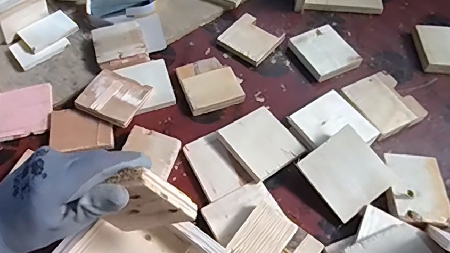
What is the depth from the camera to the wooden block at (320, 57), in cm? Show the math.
Opposite edges: (287, 43), (362, 59)
Real span across the view ≈ 12.9 cm
Span in the image = √((362 − 287)² + (59 − 43)²) = 77 px
Focal length ≈ 400 px
Distance from the camera = focal length × real span / span in the image = 400 × 12.9 / 77 = 67.0 cm
